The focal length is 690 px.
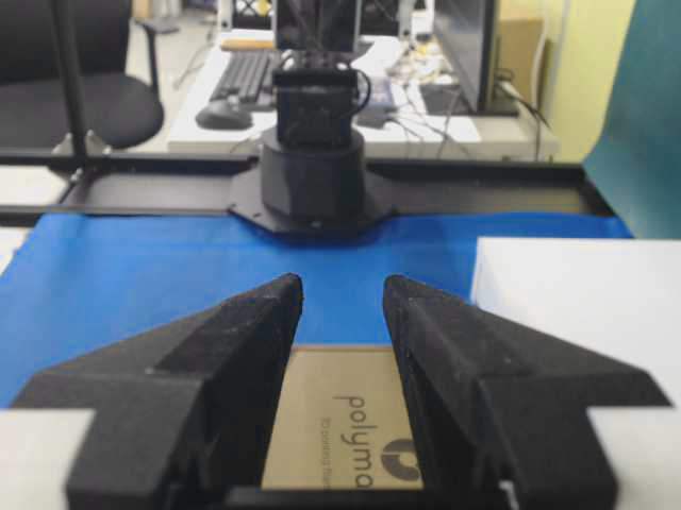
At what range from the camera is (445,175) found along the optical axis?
0.712 m

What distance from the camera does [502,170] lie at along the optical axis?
71.2cm
